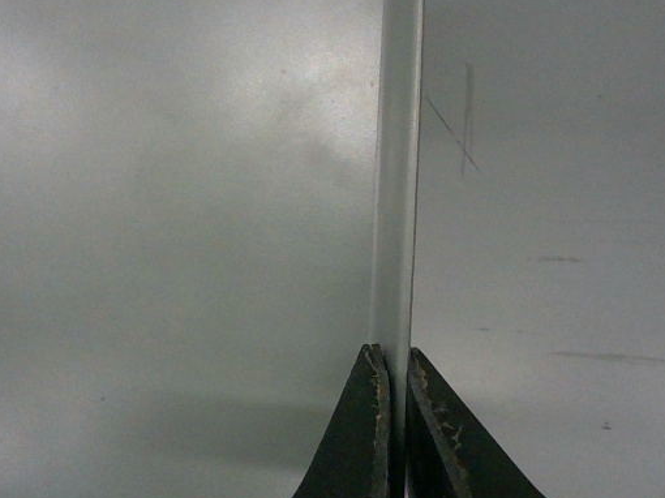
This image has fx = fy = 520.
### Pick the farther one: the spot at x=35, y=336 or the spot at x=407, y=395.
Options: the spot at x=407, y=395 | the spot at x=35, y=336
the spot at x=35, y=336

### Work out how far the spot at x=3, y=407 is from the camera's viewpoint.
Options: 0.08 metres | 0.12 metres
0.12 metres

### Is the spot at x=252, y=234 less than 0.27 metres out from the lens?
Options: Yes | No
Yes

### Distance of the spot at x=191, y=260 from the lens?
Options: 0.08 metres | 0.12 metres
0.12 metres

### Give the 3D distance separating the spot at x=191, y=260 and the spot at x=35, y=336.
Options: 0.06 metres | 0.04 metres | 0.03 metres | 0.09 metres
0.04 metres

